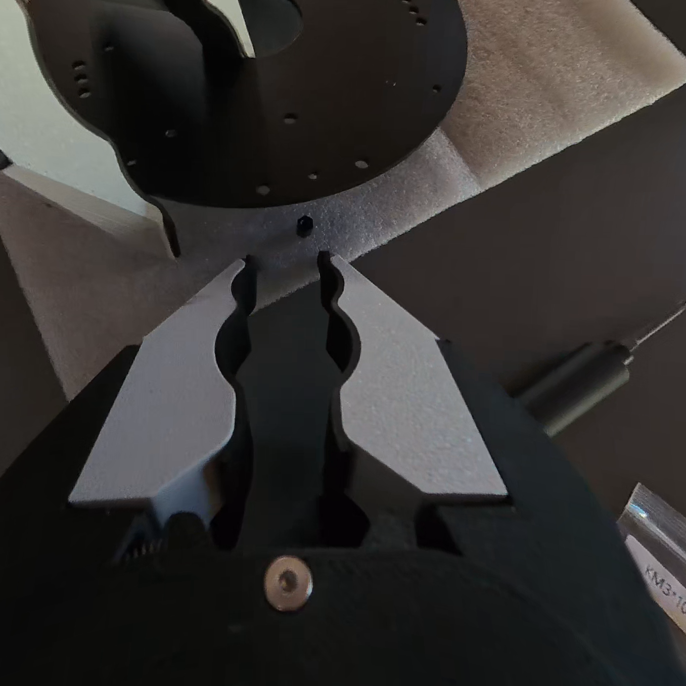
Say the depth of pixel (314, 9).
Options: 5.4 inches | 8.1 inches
5.4 inches

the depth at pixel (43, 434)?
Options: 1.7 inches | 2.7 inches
2.7 inches

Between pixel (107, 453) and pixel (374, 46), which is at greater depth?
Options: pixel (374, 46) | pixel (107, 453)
pixel (374, 46)

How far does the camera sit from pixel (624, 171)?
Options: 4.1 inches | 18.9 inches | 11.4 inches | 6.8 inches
6.8 inches

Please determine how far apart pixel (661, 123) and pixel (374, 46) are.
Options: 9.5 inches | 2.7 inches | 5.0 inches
5.0 inches

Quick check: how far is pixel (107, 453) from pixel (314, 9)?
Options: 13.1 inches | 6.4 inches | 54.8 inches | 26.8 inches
6.4 inches

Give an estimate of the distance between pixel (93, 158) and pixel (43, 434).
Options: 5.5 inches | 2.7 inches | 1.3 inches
2.7 inches

